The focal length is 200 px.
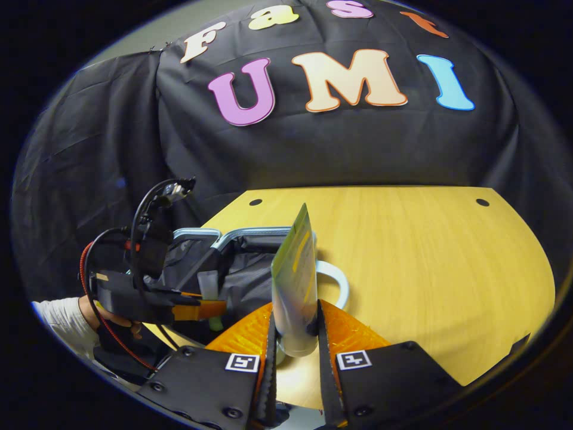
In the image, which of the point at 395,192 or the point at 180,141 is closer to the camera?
the point at 395,192

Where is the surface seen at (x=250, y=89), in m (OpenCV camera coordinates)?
(-0.146, -0.547, 0.575)

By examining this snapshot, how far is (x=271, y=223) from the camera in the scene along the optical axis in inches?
24.42

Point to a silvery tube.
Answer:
(295,280)

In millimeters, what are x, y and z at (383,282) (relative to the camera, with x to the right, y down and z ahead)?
(191, 151, 320)

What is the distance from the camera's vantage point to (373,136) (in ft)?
1.867

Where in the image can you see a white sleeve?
(62, 317)

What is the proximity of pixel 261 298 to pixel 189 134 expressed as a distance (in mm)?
836

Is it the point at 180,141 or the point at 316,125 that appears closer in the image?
the point at 316,125

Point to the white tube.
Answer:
(208, 283)

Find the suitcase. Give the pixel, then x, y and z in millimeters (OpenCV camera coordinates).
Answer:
[248,236], at (-99, 61, 478)

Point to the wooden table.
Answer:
(421, 257)

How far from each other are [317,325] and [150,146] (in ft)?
3.220

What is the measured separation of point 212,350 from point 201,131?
912mm

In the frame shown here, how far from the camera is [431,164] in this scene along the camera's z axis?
0.540 metres

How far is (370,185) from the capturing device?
2.246 feet

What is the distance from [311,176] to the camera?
0.731 metres

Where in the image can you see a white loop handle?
(334, 280)

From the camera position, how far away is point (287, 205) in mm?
699

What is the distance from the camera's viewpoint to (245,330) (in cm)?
9.2

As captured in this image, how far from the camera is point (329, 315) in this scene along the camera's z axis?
107 millimetres

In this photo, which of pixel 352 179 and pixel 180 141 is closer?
pixel 352 179

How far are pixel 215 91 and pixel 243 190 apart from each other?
21.36 inches
